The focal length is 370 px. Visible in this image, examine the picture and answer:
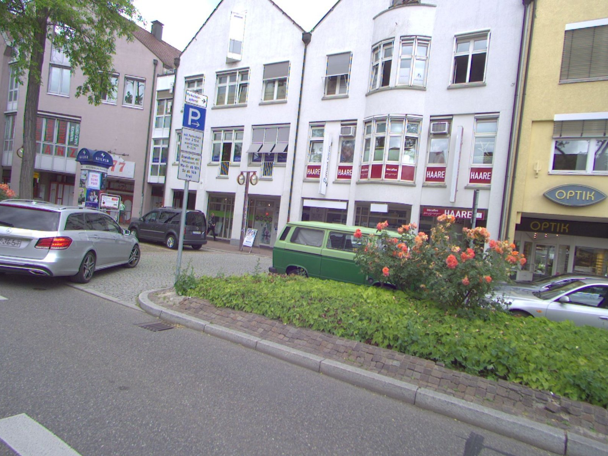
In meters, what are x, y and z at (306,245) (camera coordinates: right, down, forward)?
(0.05, 0.45, 9.99)

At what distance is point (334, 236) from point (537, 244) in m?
11.6

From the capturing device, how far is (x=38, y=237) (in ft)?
21.3

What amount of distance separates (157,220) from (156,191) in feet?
49.0

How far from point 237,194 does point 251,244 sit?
14.9 ft

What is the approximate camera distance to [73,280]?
7.28 meters

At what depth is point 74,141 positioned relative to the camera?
1091 inches

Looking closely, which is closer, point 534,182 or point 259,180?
point 534,182

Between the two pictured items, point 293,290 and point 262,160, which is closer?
point 293,290

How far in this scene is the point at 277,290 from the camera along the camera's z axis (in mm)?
6264

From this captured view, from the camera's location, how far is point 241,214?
22035 mm

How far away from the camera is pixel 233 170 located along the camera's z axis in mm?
22630

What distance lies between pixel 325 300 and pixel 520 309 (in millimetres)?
4492

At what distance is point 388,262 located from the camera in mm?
6570

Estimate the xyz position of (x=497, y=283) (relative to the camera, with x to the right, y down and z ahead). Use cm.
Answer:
(276, 76, 533)

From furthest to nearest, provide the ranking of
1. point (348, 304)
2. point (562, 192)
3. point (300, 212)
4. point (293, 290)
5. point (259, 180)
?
point (259, 180), point (300, 212), point (562, 192), point (293, 290), point (348, 304)

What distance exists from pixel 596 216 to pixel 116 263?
16.0 metres

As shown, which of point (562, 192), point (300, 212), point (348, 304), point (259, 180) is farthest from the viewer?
point (259, 180)

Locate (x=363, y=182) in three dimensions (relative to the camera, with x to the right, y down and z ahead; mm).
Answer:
(2838, -2074, 17834)

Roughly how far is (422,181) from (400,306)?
12209 mm

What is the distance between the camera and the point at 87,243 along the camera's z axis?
7448 millimetres

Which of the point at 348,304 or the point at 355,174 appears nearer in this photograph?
the point at 348,304

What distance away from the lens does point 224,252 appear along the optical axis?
60.4 ft
